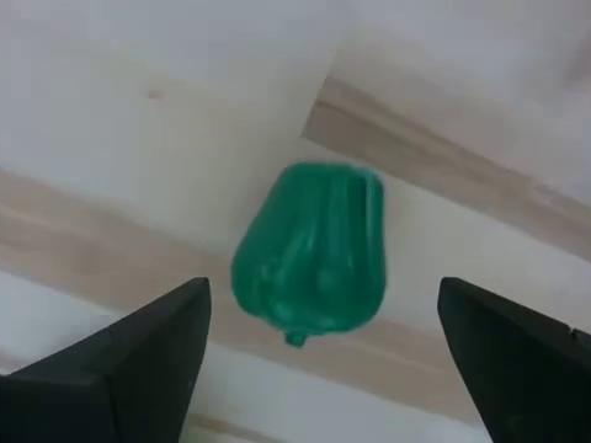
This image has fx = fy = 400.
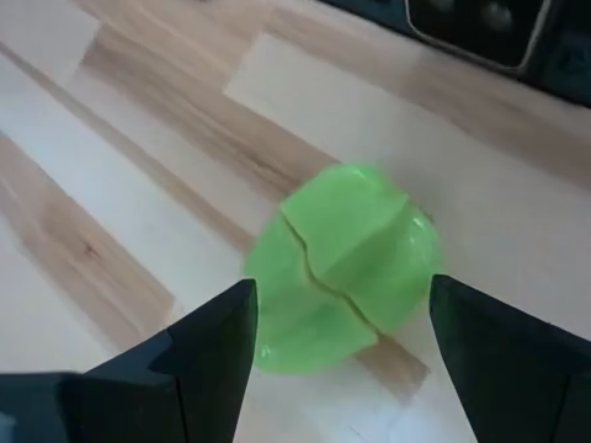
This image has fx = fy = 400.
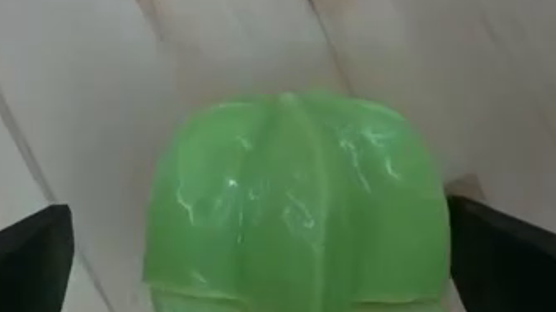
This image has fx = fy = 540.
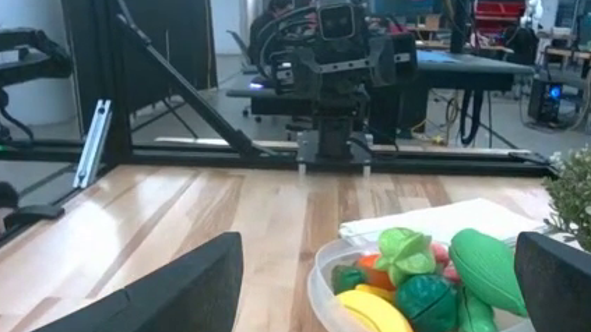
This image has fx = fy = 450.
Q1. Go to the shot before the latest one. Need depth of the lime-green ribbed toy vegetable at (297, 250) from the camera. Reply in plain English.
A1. Judging by eye, the lime-green ribbed toy vegetable at (297, 250) is 8.4 centimeters from the camera.

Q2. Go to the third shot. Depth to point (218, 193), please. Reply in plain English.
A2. In camera coordinates, point (218, 193) has a depth of 8.8 centimeters.

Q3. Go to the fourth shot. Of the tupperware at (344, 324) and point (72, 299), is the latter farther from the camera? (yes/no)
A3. Yes

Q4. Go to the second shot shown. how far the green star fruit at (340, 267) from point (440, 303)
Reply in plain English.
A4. In the real scene, the green star fruit at (340, 267) and point (440, 303) are separated by 2.7 centimeters, point to point.

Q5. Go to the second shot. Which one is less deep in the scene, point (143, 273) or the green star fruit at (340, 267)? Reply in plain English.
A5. Checking point (143, 273) against the green star fruit at (340, 267), the one with less depth is the green star fruit at (340, 267).

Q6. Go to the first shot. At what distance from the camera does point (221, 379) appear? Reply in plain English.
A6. Judging by eye, point (221, 379) is 16.8 centimeters from the camera.

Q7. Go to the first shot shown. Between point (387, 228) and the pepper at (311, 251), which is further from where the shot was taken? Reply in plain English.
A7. Looking at the pepper at (311, 251) and point (387, 228), the one further back is point (387, 228).

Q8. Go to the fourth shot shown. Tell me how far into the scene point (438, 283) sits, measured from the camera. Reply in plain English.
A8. The camera depth at point (438, 283) is 33.9 centimeters.

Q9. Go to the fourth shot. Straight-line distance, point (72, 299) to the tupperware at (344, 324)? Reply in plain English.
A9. The distance separating point (72, 299) and the tupperware at (344, 324) is roughly 25.1 centimeters.

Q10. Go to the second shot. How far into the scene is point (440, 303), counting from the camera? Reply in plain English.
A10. From where the picture was taken, point (440, 303) is about 9.8 centimeters away.

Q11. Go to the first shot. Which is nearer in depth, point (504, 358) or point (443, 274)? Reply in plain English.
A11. Of point (504, 358) and point (443, 274), the one in front from the camera's view is point (504, 358).

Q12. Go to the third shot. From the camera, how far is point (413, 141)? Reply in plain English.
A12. In camera coordinates, point (413, 141) has a depth of 9.4 centimeters.

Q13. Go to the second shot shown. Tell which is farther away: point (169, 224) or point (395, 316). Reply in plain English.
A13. Ranking point (169, 224) and point (395, 316) by depth, the farther comes out as point (169, 224).

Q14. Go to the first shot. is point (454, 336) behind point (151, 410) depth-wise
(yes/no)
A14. Yes

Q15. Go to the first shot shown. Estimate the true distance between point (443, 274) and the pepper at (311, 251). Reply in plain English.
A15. A string stretched from point (443, 274) to the pepper at (311, 251) would measure 7.5 centimeters.

